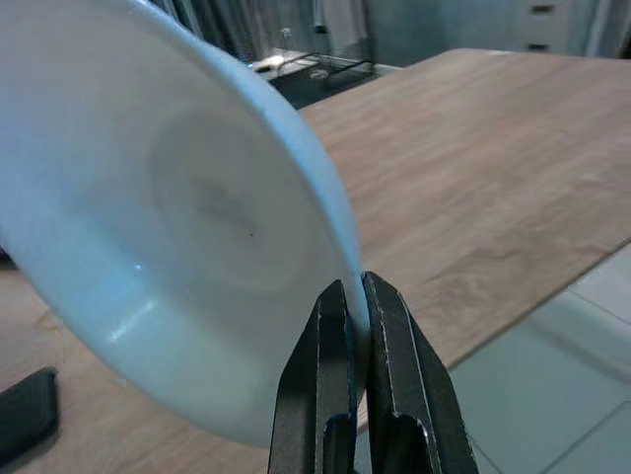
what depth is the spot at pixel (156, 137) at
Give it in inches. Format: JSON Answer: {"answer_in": 5.3}
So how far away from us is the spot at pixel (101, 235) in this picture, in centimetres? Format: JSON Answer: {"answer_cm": 17.2}
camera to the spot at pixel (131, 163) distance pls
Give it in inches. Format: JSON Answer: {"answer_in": 5.9}
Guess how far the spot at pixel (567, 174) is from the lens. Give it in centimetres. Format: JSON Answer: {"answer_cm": 42.9}
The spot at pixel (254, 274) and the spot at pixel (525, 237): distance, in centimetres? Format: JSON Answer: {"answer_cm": 29.7}
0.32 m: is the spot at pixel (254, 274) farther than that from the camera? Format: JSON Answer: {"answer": false}
